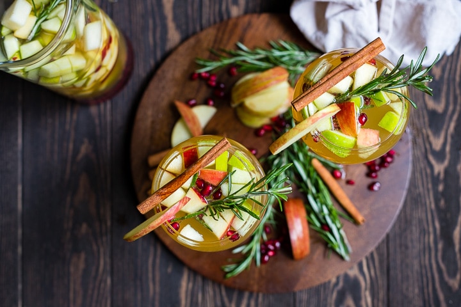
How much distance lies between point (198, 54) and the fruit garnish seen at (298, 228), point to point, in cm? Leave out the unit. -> 18.3
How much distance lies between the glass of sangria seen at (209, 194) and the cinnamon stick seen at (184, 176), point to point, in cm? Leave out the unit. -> 2.7
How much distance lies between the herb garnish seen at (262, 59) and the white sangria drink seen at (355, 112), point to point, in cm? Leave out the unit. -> 14.9
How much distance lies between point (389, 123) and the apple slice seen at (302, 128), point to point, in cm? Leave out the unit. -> 7.0
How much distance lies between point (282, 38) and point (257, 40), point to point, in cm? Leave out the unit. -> 2.3
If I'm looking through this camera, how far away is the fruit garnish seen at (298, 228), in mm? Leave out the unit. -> 582
